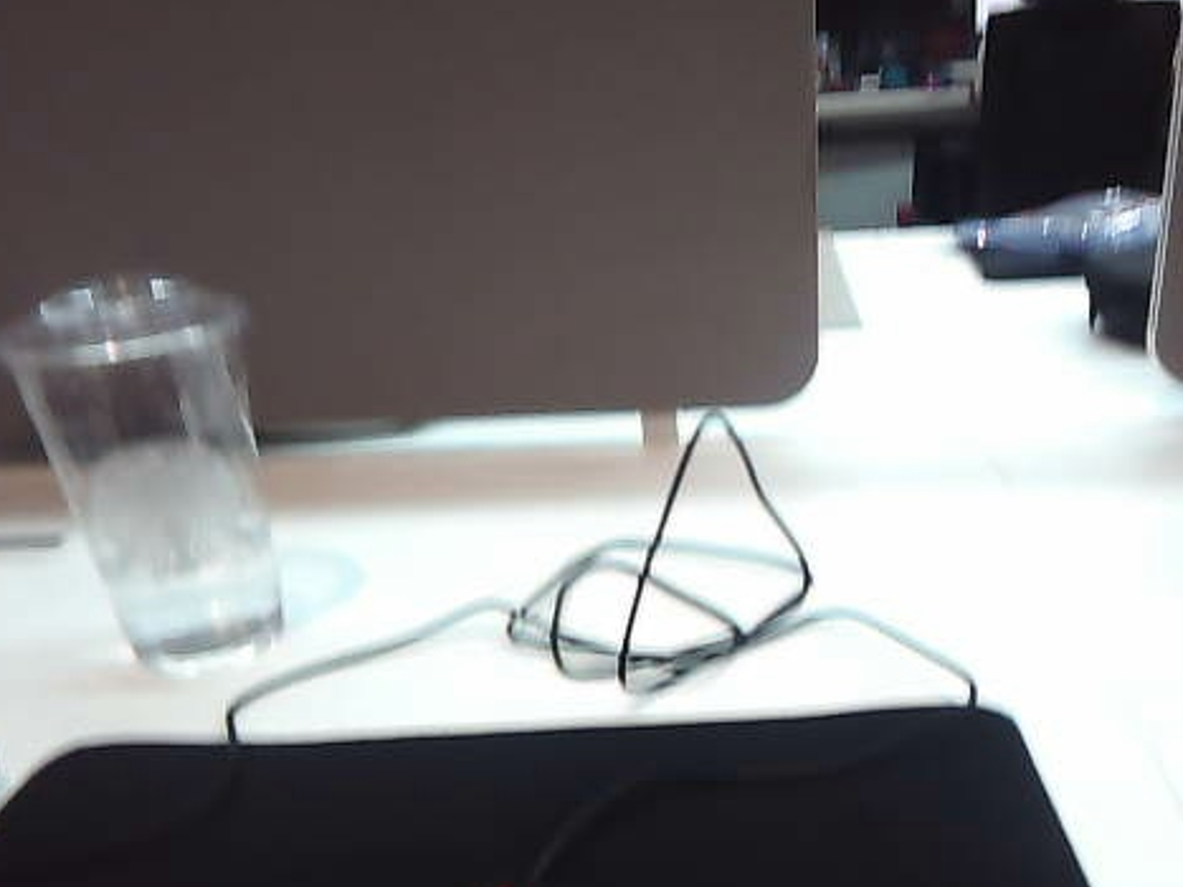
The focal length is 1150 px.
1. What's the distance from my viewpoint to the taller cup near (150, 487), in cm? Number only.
45.3
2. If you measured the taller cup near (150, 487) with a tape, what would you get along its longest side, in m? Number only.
0.166
